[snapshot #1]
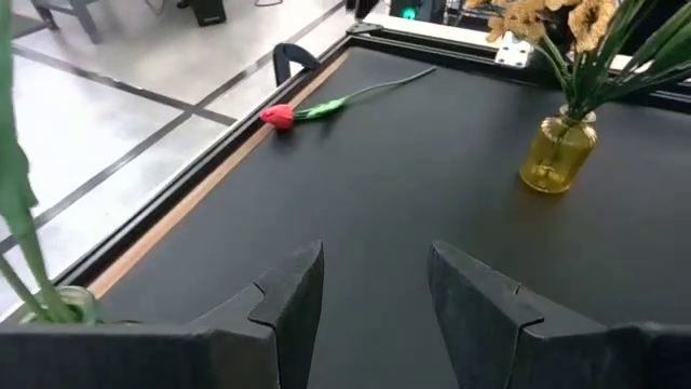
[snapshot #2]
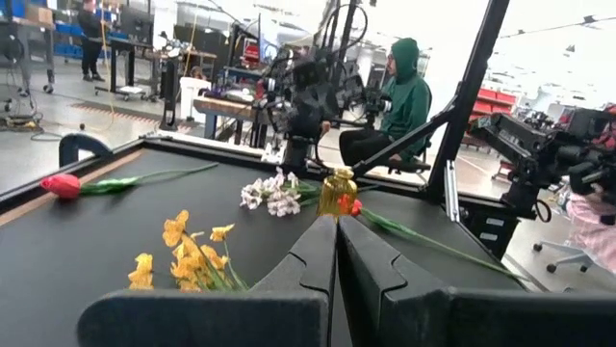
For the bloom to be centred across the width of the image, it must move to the right.
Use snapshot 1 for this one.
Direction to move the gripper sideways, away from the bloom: left.
